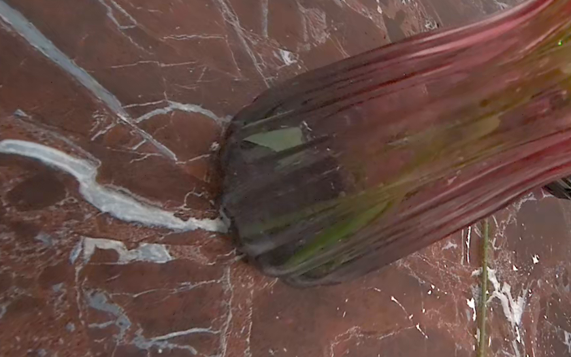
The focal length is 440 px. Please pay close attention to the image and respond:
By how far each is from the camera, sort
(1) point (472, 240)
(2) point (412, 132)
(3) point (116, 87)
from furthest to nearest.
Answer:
1. (1) point (472, 240)
2. (3) point (116, 87)
3. (2) point (412, 132)

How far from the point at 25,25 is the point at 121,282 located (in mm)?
106

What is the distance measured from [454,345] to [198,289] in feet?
0.650

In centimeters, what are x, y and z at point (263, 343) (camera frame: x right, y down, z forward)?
(-0.8, 7.7, 23.8)

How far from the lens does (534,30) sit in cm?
11.4

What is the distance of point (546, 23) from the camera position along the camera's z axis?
110 millimetres

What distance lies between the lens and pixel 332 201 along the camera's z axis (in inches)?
7.22

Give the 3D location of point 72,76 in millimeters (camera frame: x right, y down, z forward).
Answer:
(-86, -42, 222)

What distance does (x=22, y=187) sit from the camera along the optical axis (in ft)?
0.666

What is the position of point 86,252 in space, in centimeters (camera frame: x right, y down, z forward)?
(-7.4, 2.7, 20.9)

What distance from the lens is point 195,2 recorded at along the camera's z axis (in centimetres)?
26.4

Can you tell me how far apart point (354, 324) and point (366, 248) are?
0.311ft

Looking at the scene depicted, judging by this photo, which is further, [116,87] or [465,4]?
[465,4]

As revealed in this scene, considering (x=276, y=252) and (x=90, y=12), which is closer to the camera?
(x=276, y=252)

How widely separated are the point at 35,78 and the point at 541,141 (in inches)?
7.85

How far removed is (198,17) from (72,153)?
9.5cm

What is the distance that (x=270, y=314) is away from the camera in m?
0.244

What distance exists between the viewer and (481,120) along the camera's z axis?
0.434ft

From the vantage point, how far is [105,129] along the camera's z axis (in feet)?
0.735

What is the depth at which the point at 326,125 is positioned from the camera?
7.09 inches

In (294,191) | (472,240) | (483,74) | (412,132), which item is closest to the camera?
(483,74)

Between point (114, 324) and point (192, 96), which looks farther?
point (192, 96)

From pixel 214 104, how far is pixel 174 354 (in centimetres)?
11.5
